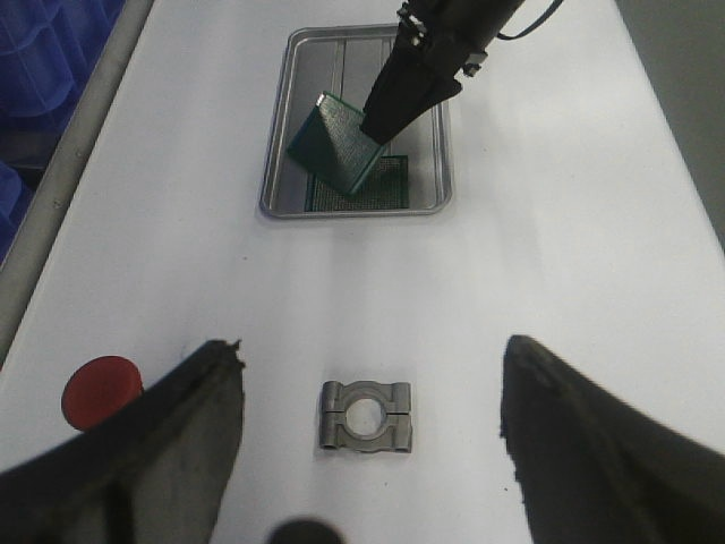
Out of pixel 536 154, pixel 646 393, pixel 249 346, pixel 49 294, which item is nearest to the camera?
pixel 646 393

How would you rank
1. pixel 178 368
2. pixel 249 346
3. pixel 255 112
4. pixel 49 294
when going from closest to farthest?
pixel 178 368, pixel 249 346, pixel 49 294, pixel 255 112

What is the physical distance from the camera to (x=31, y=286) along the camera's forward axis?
408 mm

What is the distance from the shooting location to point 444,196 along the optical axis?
42.5cm

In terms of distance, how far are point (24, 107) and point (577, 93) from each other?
455 mm

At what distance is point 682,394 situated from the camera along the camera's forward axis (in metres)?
0.328

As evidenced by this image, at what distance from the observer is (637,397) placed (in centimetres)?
33.0

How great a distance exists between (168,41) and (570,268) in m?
0.452

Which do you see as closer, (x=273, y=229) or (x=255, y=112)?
(x=273, y=229)

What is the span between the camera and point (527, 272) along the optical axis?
1.262 ft

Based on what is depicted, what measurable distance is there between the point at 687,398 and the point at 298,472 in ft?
0.754

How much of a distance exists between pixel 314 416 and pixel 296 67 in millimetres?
337

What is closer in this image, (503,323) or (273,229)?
(503,323)

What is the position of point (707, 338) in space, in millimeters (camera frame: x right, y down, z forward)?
(213, 57, 347)

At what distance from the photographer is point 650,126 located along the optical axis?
0.453 meters

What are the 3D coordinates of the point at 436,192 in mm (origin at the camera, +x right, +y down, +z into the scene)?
(57, -42, 429)

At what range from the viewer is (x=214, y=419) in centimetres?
10.1

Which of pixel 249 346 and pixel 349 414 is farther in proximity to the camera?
pixel 249 346

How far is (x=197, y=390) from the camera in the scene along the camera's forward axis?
0.095m

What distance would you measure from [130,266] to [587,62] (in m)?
0.425

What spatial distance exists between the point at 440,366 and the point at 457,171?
0.166m

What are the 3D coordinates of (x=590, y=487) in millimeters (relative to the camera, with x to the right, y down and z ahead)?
(33, 35, 82)

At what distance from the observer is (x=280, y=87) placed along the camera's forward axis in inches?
20.09
